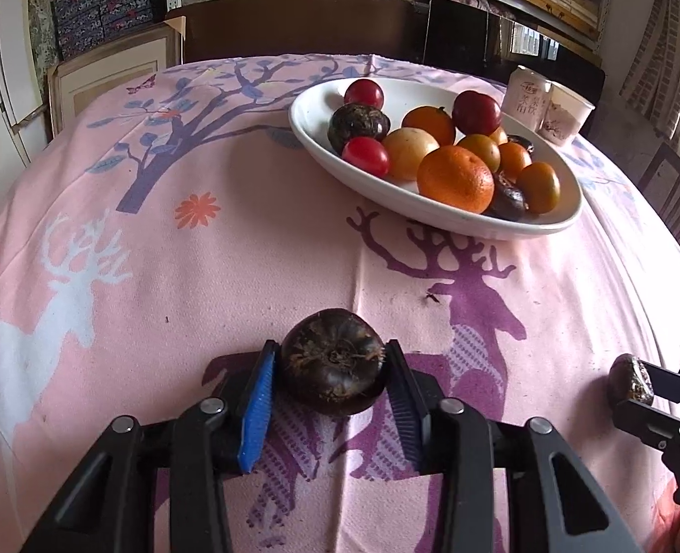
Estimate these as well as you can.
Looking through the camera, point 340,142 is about 19.7 cm away.
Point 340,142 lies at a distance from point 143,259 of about 14.9 cm.
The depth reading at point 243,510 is 8.7 cm.
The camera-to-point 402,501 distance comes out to 9.4 cm.
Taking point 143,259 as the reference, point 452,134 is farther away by 6.0 cm.
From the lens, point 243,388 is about 8.8 cm away.
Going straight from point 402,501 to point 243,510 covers 6.1 cm.
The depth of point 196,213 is 17.6 cm.
